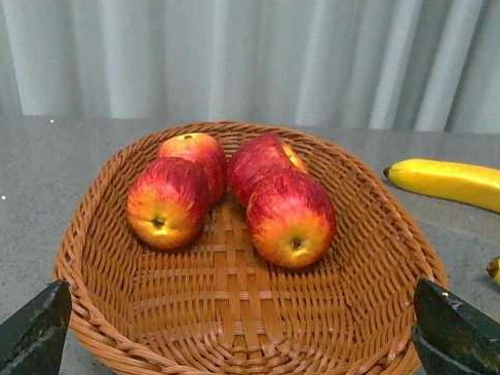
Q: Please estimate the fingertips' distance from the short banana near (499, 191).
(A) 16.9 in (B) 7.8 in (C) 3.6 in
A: (A) 16.9 in
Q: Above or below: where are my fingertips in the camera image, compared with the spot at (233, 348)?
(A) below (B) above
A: (B) above
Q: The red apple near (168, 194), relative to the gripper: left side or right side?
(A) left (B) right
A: (A) left
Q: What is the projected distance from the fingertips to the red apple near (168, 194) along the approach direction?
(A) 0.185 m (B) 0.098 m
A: (A) 0.185 m
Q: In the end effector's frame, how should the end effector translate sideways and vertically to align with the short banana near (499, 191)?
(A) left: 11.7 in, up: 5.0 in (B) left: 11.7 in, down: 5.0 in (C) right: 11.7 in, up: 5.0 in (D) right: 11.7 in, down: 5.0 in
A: (D) right: 11.7 in, down: 5.0 in
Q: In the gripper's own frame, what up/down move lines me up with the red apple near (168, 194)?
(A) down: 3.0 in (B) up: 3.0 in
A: (A) down: 3.0 in
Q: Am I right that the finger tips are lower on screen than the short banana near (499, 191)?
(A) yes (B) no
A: (A) yes
